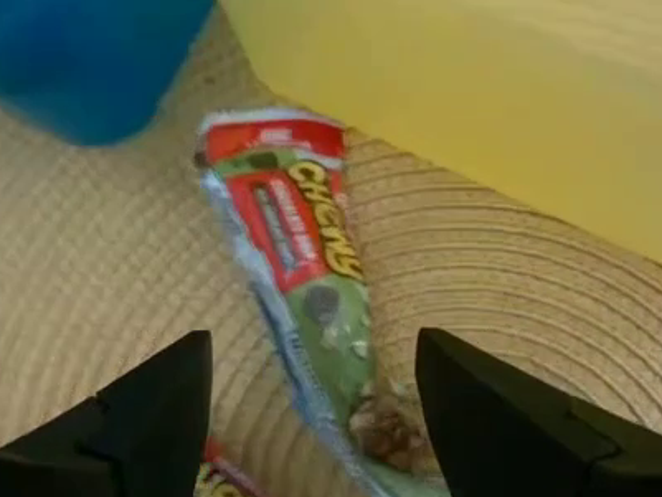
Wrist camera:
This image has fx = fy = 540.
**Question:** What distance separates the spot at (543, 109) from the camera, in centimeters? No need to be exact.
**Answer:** 15 cm

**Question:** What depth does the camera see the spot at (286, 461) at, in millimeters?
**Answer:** 132 mm

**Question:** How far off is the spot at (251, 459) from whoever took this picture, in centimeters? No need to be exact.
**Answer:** 13 cm

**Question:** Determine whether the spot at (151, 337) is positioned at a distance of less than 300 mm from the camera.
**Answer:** yes

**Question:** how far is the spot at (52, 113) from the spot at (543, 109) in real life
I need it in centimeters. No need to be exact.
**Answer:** 12 cm

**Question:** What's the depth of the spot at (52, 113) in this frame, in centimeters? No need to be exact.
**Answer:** 12 cm

